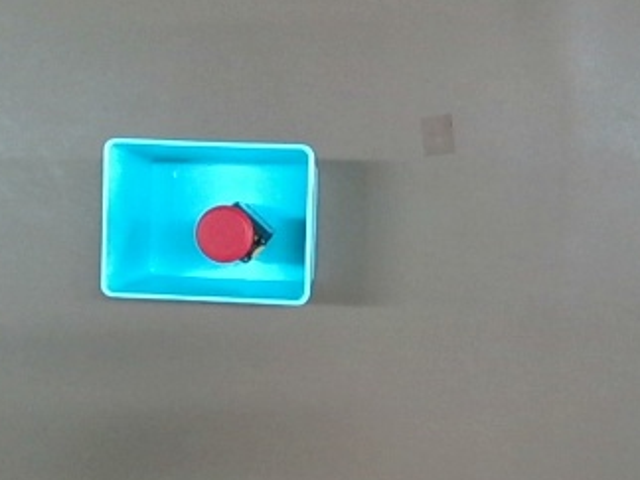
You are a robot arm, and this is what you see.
* **required jaw opening for the button:** 4.2 centimetres.
* **lens-to-button distance:** 50.2 centimetres.
